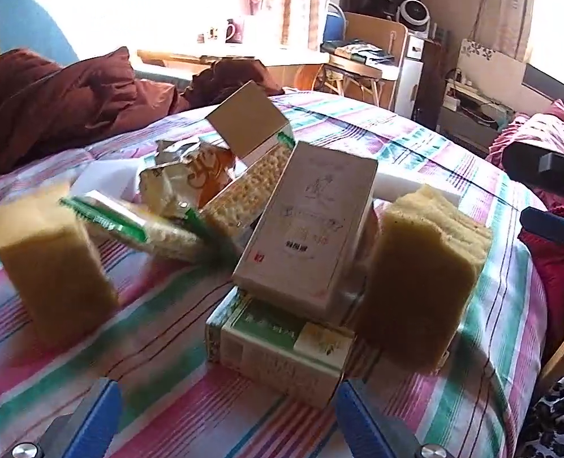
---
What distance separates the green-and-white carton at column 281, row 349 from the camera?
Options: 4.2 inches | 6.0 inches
6.0 inches
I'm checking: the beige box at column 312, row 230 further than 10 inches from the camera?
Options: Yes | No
No
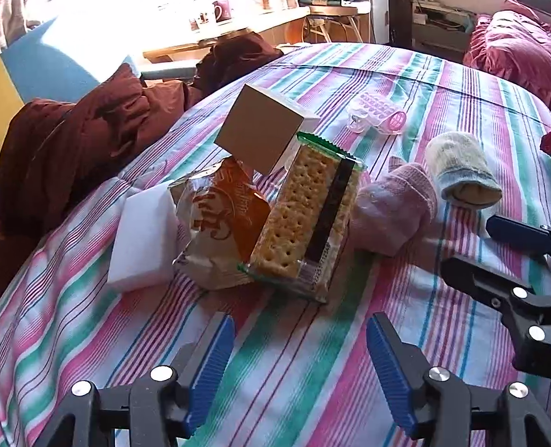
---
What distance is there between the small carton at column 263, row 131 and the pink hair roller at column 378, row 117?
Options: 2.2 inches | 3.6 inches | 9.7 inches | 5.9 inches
5.9 inches
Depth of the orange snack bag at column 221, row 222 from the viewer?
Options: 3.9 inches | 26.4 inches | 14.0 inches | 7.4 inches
7.4 inches
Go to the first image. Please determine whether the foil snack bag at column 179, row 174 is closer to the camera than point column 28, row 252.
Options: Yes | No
No
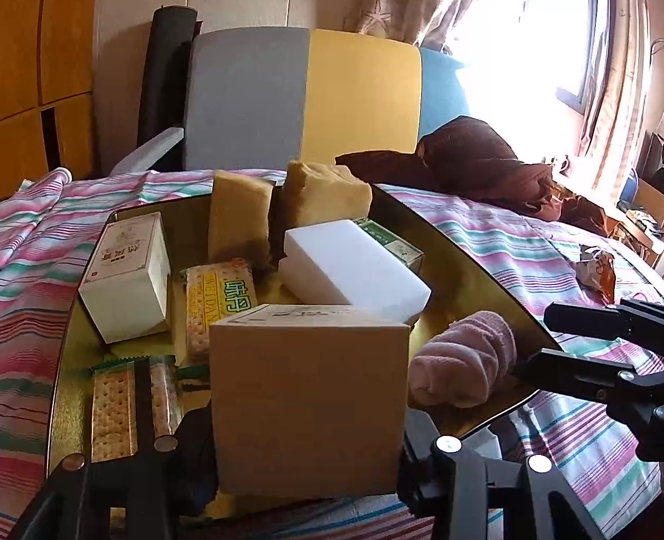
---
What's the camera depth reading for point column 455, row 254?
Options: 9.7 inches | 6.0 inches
9.7 inches
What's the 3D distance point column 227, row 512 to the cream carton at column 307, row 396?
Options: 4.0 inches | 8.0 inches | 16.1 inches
4.0 inches
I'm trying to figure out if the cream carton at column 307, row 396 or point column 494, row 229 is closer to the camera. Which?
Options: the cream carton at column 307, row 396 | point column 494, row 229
the cream carton at column 307, row 396
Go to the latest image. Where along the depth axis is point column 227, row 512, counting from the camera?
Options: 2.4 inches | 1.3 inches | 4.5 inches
4.5 inches
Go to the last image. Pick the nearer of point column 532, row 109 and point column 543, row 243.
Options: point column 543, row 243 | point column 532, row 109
point column 543, row 243
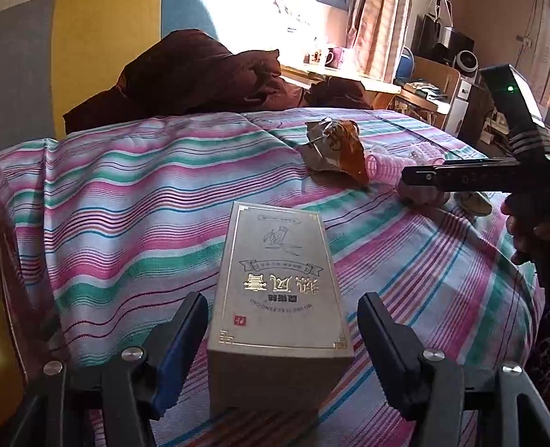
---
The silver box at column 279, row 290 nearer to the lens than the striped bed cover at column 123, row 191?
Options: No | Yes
Yes
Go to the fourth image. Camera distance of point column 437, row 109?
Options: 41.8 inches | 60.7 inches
60.7 inches
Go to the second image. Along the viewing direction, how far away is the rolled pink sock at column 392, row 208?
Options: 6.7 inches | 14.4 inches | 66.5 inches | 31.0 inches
6.7 inches
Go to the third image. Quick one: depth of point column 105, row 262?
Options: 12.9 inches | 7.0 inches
7.0 inches
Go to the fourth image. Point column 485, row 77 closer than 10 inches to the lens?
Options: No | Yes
Yes
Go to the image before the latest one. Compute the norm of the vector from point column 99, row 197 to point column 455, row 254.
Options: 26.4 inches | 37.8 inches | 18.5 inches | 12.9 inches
18.5 inches
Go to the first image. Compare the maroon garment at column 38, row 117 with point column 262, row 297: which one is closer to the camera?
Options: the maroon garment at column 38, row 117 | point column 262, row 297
point column 262, row 297
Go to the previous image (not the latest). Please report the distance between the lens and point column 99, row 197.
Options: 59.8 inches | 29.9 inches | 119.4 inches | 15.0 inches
15.0 inches
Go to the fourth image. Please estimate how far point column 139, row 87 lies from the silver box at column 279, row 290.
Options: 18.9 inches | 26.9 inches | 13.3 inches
18.9 inches
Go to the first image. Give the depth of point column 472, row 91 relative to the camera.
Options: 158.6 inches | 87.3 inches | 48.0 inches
87.3 inches
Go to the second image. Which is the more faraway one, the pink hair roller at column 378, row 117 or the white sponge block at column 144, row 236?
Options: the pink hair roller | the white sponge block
the pink hair roller
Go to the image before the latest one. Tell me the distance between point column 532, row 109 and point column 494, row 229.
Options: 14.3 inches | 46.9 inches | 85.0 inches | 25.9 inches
46.9 inches
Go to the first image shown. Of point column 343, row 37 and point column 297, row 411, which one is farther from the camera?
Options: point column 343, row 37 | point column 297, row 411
point column 343, row 37
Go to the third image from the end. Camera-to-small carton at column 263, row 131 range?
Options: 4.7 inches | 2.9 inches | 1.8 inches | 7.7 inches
7.7 inches
